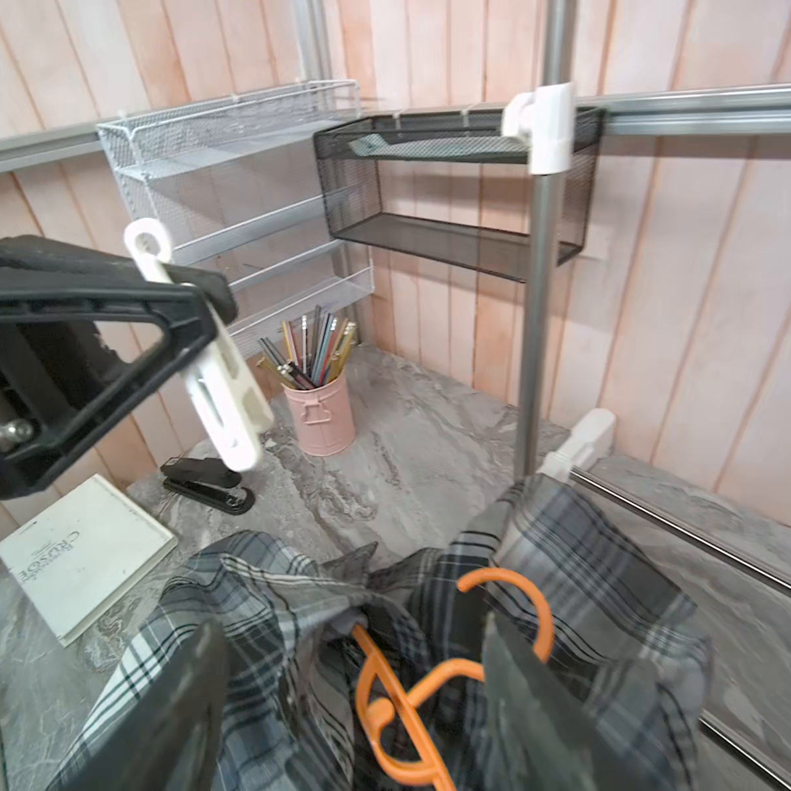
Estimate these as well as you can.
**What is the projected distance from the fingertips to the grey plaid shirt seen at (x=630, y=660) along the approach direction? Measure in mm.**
about 92 millimeters

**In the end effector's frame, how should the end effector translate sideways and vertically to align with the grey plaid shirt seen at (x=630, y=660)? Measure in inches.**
right 5.8 inches / down 5.5 inches

